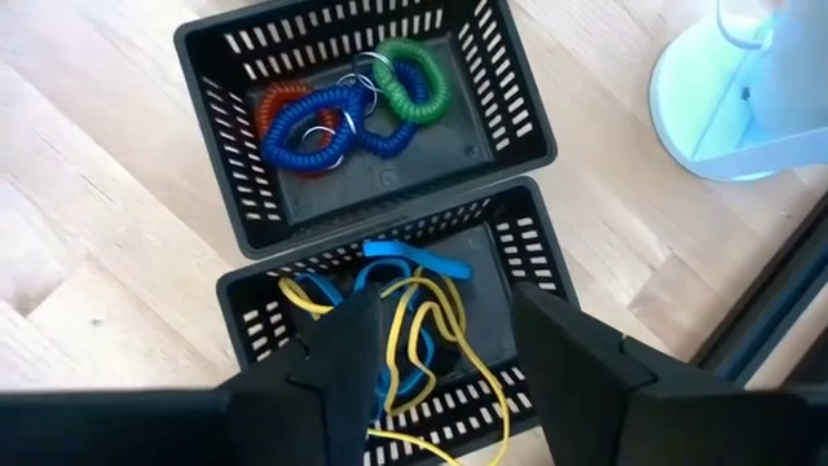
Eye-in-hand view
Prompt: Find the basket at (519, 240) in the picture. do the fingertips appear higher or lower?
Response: Lower

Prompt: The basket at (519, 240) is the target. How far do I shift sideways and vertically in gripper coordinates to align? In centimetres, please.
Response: Right: 4.6cm / down: 2.8cm

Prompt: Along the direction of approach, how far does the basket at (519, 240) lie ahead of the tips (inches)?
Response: Approximately 4.5in

